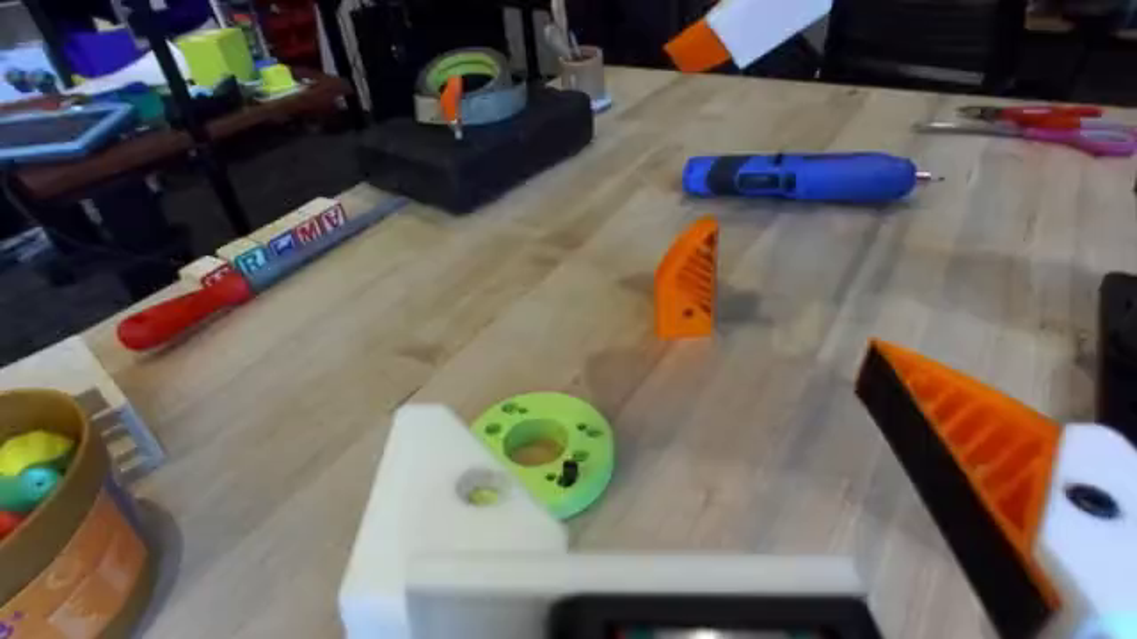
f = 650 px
Q1. What would you say the width of the screwdriver at pixel (800, 176) is?
[A] 9.7 cm [B] 4.3 cm [C] 6.5 cm [D] 2.9 cm
A1. [B]

Q2. What is the length of the screwdriver at pixel (800, 176) at its widest or tallest, whichever is longer?
[A] 11.7 cm [B] 23.9 cm
A2. [B]

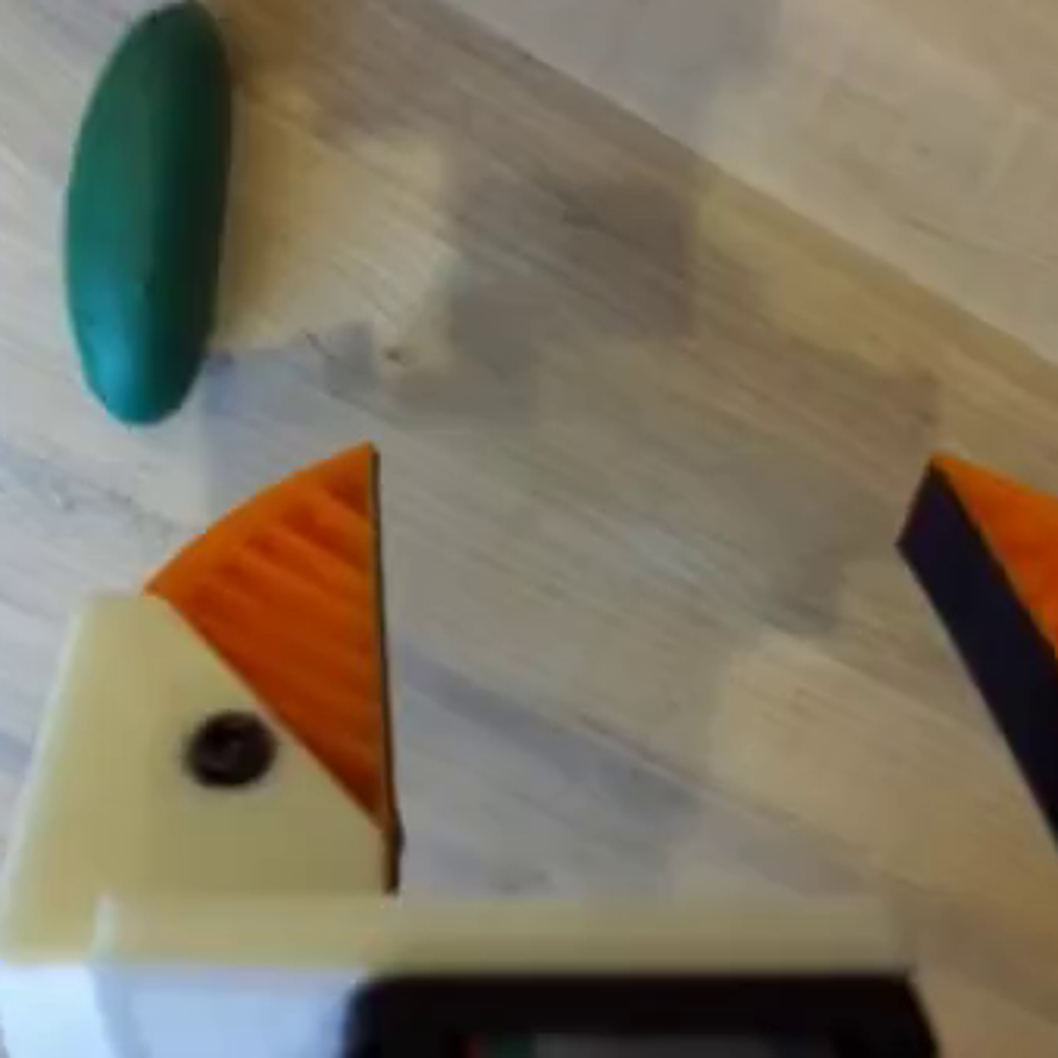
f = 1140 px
Q3. What would you say the width of the vegetable at pixel (145, 210) is?
[A] 3.7 cm [B] 1.7 cm [C] 8.2 cm [D] 0.8 cm
A3. [A]

Q4. What is the length of the vegetable at pixel (145, 210) at its widest or tallest, whichever is longer?
[A] 9.2 cm [B] 19.8 cm
A4. [A]

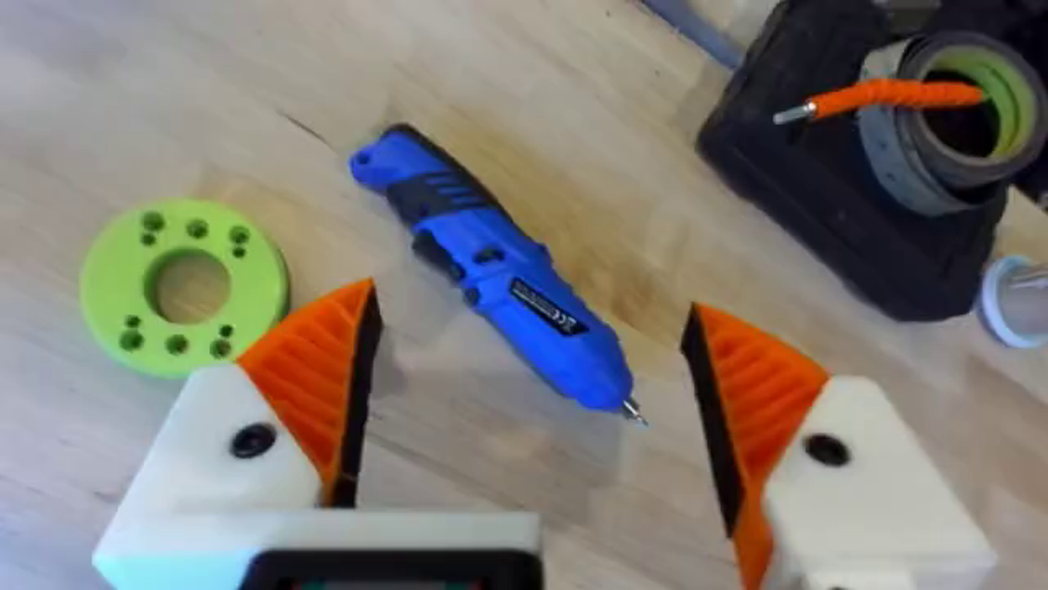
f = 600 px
Q5. What would you say the width of the blue screwdriver at pixel (490, 267) is?
[A] 5.2 cm [B] 2.3 cm [C] 3.5 cm
A5. [A]

Q6. What is the length of the blue screwdriver at pixel (490, 267) at its widest or tallest, whichever is longer?
[A] 22.0 cm [B] 15.1 cm
A6. [A]

